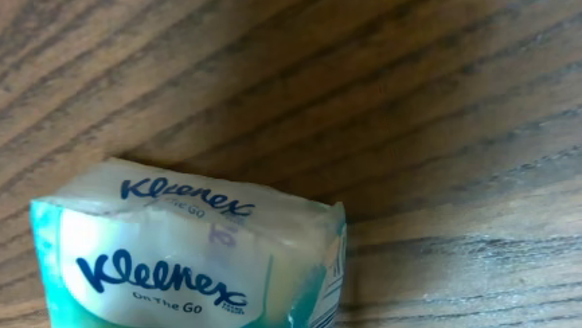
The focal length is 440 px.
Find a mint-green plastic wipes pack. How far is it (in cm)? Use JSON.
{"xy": [191, 261], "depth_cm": 7.8}
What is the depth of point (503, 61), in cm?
7.1
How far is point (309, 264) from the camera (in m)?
0.077
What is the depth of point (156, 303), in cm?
8.2
